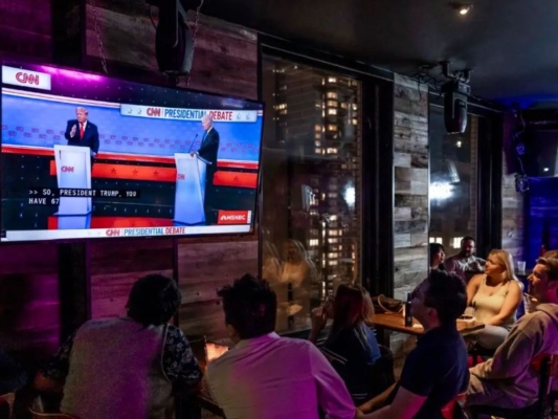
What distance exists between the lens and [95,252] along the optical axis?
3.01m

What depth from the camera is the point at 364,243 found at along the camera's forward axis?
5.05 metres

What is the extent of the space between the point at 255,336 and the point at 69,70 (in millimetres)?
1535

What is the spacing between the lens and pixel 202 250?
355cm

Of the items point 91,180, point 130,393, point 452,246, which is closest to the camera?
point 130,393

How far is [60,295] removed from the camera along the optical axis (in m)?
2.96

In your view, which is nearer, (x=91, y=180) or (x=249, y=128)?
(x=91, y=180)

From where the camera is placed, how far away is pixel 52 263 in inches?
115

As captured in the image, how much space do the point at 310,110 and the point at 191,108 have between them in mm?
1775

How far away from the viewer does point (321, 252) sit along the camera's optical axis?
475cm

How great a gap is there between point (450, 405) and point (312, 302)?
257 cm

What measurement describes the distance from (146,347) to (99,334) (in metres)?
0.18

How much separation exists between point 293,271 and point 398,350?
4.70 ft

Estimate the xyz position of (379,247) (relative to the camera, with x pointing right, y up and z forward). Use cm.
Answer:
(92, -35, 504)

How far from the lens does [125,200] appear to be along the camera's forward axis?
2823 millimetres

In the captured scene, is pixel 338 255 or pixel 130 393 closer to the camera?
pixel 130 393

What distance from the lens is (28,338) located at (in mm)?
2800

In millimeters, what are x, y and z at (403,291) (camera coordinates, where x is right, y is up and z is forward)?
(1169, -771, 5154)

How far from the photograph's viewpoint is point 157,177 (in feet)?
9.63

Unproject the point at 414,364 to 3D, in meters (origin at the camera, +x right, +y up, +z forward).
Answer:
(0.52, -0.59, 2.10)

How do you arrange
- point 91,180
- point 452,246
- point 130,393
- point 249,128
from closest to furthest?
1. point 130,393
2. point 91,180
3. point 249,128
4. point 452,246

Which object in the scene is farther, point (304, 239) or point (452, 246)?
point (452, 246)

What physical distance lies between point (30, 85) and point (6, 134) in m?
0.24
